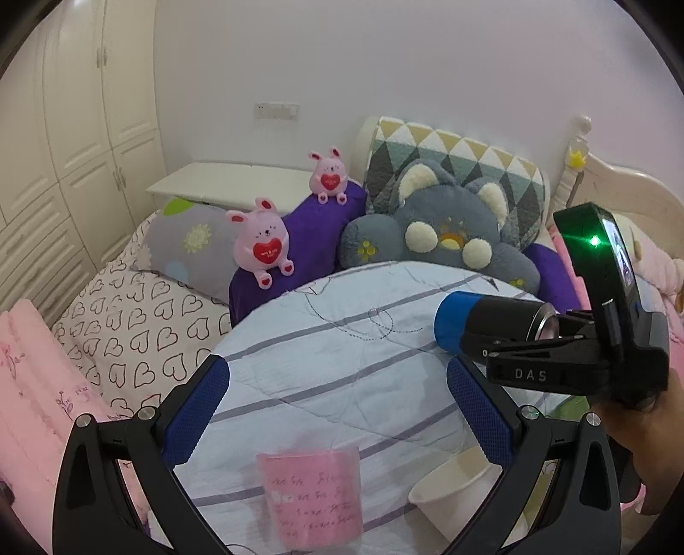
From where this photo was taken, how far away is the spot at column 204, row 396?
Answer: Roughly 8.5 centimeters.
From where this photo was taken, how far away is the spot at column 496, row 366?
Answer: Roughly 13.0 centimeters.
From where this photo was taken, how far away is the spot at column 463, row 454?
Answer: Roughly 16.8 centimeters.
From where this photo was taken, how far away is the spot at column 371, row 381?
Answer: Roughly 22.2 centimeters.
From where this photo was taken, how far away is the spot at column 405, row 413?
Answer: Roughly 20.0 centimeters.
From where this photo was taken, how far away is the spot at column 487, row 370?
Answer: Roughly 13.3 centimeters.
